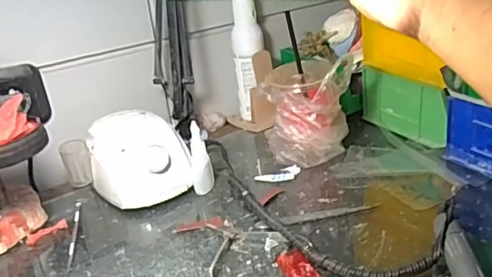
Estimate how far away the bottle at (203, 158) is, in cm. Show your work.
Opposite edges: (194, 120), (202, 195)
Real size ≈ 9.0 cm
Size in pixels = √((202 - 194)² + (195 - 120)²) = 75 px
Focal length ≈ 520 px
Depth = focal length × real size / size in pixels = 520 × 9.0 / 75 = 62.4 cm
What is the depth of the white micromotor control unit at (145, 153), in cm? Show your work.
Opposite edges: (90, 159), (190, 159)
Real size ≈ 12.5 cm
Size in pixels = 190 - 90 = 100 px
Depth = focal length × real size / size in pixels = 520 × 12.5 / 100 = 65.0 cm
